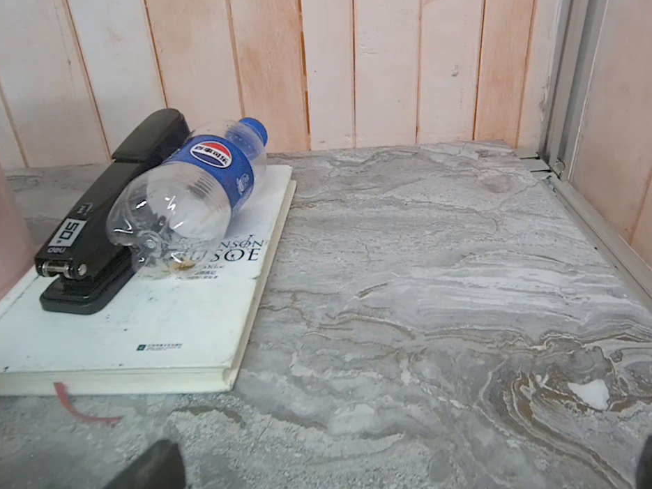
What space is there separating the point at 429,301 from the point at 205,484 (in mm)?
160

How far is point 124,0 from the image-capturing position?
460 millimetres

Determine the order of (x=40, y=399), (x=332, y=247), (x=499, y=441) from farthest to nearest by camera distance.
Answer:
(x=332, y=247), (x=40, y=399), (x=499, y=441)

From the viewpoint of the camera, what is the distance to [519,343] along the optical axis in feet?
0.923

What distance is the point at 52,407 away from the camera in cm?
28.5

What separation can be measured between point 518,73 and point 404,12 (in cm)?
14.4

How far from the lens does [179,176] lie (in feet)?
1.023

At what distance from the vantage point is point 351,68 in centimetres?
48.4

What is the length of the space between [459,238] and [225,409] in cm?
20.8

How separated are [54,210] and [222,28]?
0.695 ft

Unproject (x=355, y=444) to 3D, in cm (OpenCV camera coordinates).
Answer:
(1.8, 9.2, 24.4)

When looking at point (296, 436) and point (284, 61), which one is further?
point (284, 61)

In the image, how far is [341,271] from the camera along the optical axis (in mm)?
354

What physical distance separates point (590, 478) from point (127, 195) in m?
0.293

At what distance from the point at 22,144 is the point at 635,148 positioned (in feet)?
1.968

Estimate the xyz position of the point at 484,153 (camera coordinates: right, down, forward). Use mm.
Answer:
(176, -94, 489)

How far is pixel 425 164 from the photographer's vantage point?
0.479 m

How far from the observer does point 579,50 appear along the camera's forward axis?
43.8 cm

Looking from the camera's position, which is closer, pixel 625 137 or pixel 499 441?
pixel 499 441

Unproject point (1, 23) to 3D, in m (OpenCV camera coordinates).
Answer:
(-0.287, -0.190, 0.471)

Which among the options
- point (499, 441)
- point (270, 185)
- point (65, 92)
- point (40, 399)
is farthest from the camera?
point (65, 92)

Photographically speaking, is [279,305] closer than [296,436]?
No

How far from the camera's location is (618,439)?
225 millimetres
